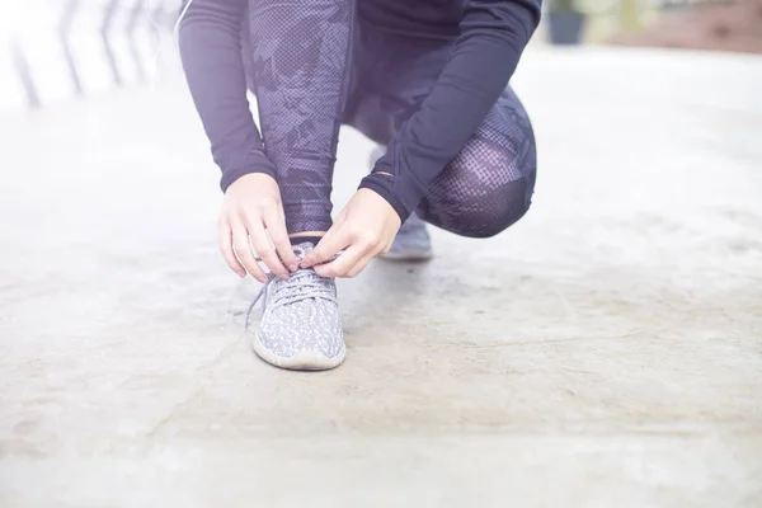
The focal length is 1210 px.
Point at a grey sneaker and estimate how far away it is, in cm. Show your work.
Location: (300, 320)
Edges: (296, 245), (302, 368)
Span in pixels = √((302 - 296)² + (368 - 245)²) = 123 px
True span ≈ 13.8 cm
Depth = focal length · true span / span in pixels = 1210 · 13.8 / 123 = 135.8 cm
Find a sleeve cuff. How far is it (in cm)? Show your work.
Location: (248, 168)
Edges: (220, 180), (271, 160)
Span in pixels = √((271 - 220)² + (180 - 160)²) = 55 px
True span ≈ 6.1 cm
Depth = focal length · true span / span in pixels = 1210 · 6.1 / 55 = 134.2 cm
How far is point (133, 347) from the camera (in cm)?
139.7
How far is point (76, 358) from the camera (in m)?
1.363
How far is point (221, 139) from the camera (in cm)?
137.2
